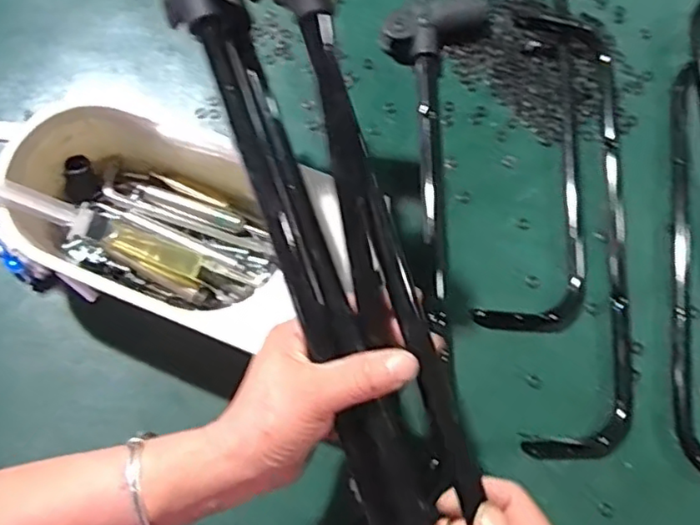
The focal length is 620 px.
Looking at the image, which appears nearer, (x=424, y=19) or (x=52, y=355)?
(x=52, y=355)

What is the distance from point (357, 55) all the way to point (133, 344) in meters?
0.333

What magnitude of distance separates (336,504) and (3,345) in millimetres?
296

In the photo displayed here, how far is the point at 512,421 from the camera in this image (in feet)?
1.638

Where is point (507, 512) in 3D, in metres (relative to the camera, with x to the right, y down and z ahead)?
(0.080, 0.131, 0.343)

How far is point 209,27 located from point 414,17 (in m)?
0.276

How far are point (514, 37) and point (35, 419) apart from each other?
0.538 meters

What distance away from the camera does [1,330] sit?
47.7 centimetres

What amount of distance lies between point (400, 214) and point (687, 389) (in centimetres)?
25.1

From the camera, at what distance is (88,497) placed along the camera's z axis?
31.2 centimetres

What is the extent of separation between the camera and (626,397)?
50.3 centimetres

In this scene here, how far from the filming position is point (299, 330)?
35.4 centimetres

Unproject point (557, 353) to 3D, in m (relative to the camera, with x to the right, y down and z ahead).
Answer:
(0.159, 0.071, 0.515)

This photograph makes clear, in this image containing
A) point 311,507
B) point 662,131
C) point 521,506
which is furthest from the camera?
point 662,131

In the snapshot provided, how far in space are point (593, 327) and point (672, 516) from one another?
14.1 cm

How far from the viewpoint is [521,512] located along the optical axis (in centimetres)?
34.5

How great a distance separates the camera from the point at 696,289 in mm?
535

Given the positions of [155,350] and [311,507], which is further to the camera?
[155,350]

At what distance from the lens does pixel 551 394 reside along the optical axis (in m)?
0.504

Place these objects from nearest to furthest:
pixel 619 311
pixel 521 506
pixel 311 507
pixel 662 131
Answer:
pixel 521 506, pixel 311 507, pixel 619 311, pixel 662 131

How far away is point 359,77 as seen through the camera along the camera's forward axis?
1.857ft

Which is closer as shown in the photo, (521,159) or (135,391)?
(135,391)

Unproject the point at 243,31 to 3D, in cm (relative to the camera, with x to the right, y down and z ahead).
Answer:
(-7.0, -15.1, 39.3)
